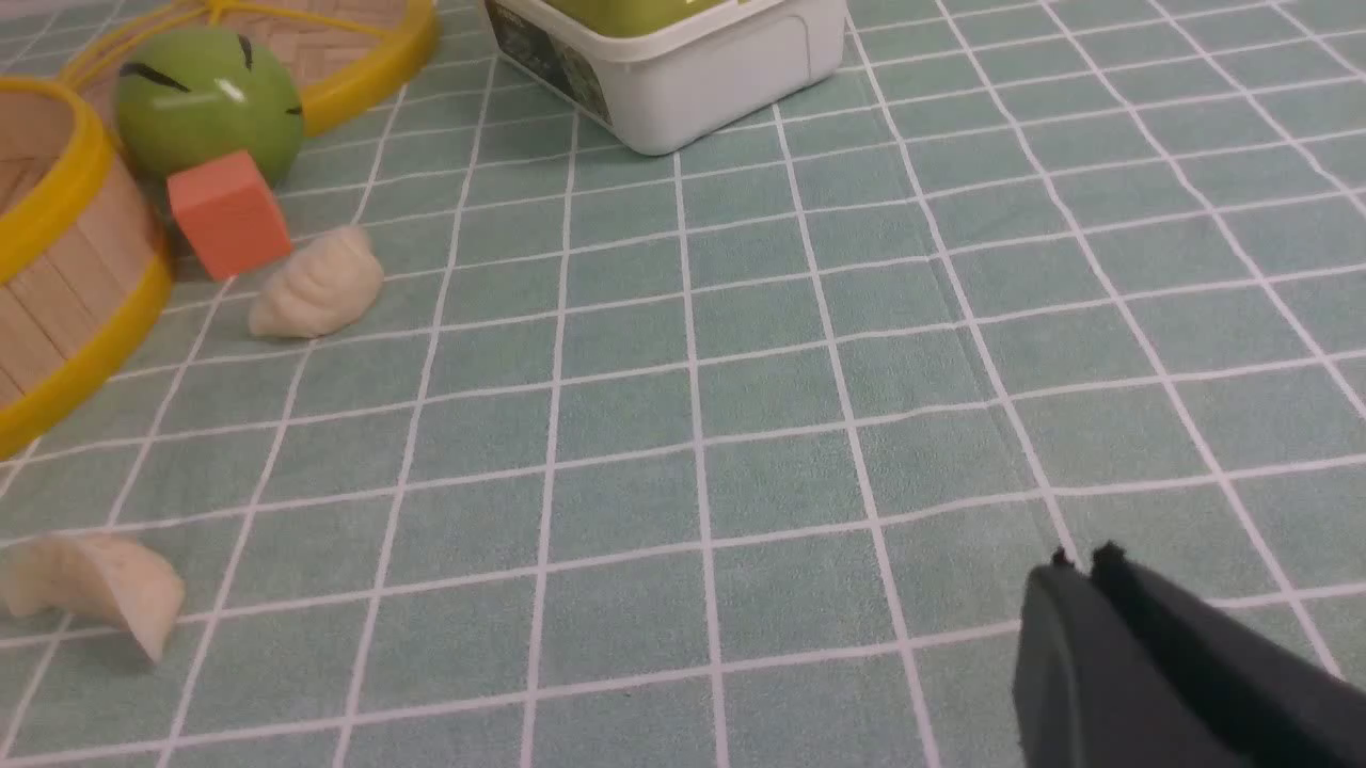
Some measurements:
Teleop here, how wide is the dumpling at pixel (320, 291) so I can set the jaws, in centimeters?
3.3
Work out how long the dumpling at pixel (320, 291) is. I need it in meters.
0.056
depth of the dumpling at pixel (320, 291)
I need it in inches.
14.7
